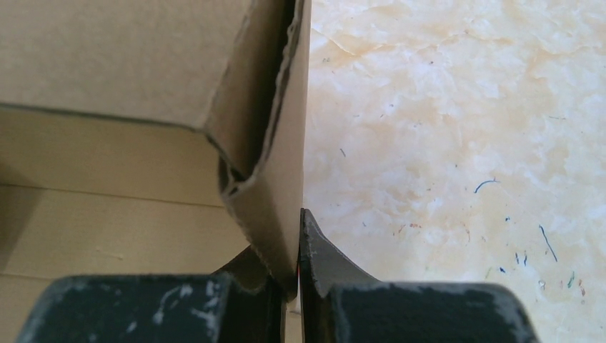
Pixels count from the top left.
What's the as-the-crow-flies distance from the surface at x=560, y=47 to the surface at x=446, y=138? Round it. Tell me briefly. The distance separating the surface at x=560, y=47 and the surface at x=446, y=138 is roughly 14 centimeters.
i need the depth for the surface at x=195, y=235
Round it. Tell me briefly. The surface at x=195, y=235 has a depth from the camera of 22 centimeters.
Give me the depth of the surface at x=446, y=138. Round it. Tell me briefly. The surface at x=446, y=138 sits 23 centimeters from the camera.
Calculate the distance from the surface at x=195, y=235 to the surface at x=313, y=91. Round it. Tell me briefly. The surface at x=195, y=235 and the surface at x=313, y=91 are 14 centimeters apart.
depth of the surface at x=429, y=124
Round it. Tell me briefly. The surface at x=429, y=124 sits 24 centimeters from the camera.
